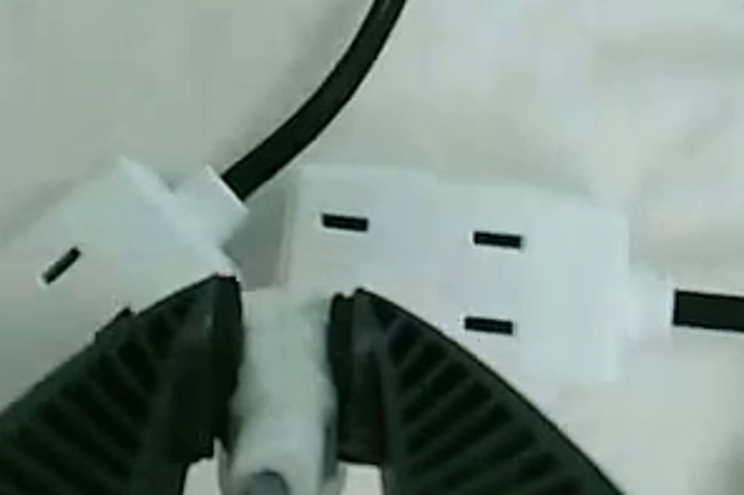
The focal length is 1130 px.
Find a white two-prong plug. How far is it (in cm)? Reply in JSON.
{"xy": [282, 425], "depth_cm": 11.8}
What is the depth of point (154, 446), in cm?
10.6
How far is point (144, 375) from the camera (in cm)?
11.8
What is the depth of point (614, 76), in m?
0.182
